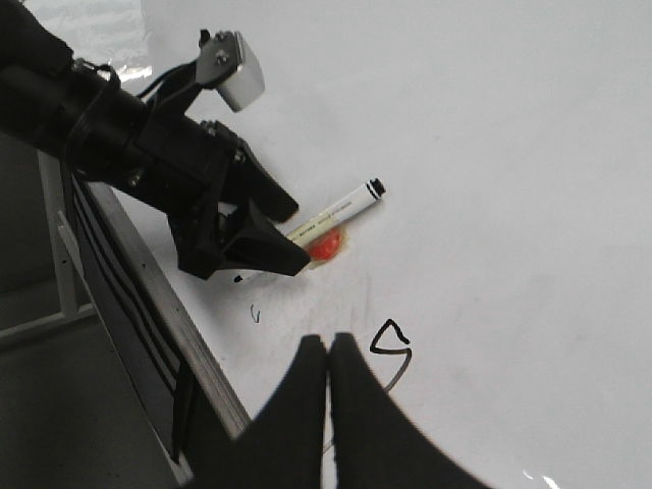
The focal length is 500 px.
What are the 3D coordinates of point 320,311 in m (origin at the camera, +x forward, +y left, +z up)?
(0.372, 0.007, -0.058)

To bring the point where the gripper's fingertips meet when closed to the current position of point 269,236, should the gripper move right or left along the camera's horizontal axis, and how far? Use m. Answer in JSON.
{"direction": "left", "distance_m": 0.040}

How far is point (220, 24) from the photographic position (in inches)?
20.20

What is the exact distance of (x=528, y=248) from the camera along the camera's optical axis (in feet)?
1.050

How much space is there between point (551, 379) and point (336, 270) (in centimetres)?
16.0

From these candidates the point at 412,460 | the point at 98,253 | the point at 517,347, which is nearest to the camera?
the point at 412,460

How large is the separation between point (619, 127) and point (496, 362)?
166 mm

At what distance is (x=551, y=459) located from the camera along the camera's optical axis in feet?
0.924

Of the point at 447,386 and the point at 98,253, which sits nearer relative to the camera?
the point at 447,386

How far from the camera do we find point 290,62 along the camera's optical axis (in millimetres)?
456

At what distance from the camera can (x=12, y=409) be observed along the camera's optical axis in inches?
47.85

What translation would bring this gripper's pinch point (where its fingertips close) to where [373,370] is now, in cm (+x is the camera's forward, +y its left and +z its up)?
(22.4, -2.9, -6.2)

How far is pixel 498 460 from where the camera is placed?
0.961ft

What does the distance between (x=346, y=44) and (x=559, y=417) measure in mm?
328

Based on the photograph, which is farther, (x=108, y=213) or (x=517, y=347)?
(x=108, y=213)

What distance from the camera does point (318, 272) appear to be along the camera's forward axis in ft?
1.256

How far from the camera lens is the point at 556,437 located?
0.284m

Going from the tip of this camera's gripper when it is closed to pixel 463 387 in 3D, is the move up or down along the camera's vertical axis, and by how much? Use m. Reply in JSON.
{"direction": "down", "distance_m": 0.064}

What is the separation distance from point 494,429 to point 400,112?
9.22 inches

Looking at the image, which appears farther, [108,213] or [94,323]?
[94,323]

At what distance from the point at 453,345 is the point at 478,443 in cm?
5.8

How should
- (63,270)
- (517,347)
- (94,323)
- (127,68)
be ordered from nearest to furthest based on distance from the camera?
(517,347) < (127,68) < (63,270) < (94,323)

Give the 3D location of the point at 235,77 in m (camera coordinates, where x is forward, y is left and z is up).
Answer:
(0.265, 0.050, 0.083)

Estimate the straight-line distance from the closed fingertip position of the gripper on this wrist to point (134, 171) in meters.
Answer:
0.218

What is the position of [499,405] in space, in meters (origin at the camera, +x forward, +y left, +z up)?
(0.301, -0.102, -0.103)

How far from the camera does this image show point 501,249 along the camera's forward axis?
327 millimetres

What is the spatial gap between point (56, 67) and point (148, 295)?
0.239 meters
